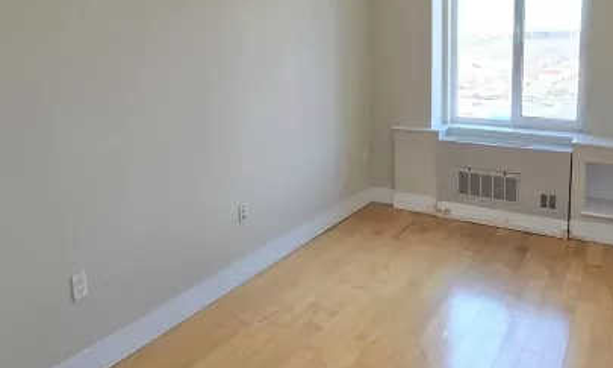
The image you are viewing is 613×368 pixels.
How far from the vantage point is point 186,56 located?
2.90m

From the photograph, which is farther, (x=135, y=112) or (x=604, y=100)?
(x=604, y=100)

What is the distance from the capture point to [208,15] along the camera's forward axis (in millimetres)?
2985

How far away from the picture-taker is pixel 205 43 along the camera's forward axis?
9.80 feet

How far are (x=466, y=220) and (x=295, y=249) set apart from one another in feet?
4.59

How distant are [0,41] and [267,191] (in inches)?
68.1

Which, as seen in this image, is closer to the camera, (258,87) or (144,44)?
(144,44)

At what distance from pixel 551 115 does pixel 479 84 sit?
0.67 metres

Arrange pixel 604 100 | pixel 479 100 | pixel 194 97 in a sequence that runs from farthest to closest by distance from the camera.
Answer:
pixel 479 100
pixel 604 100
pixel 194 97

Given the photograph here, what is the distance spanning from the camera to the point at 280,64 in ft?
11.6

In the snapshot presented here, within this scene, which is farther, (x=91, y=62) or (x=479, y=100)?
(x=479, y=100)

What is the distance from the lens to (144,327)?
2.83m

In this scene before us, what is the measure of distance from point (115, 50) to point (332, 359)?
5.58 feet

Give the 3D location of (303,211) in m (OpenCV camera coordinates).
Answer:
(0.00, 0.19, 3.91)

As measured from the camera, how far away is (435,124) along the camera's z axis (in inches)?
168

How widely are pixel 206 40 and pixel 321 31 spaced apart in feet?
3.69

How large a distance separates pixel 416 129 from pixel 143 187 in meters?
2.29

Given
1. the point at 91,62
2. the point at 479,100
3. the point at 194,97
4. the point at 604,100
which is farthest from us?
the point at 479,100

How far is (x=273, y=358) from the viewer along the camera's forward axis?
2.58m

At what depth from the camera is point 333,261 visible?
357 centimetres

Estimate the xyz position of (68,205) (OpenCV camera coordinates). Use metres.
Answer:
(-0.96, 0.08, 2.46)

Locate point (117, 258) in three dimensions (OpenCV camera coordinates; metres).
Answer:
(-0.84, 0.33, 2.69)

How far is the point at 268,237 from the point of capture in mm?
3597
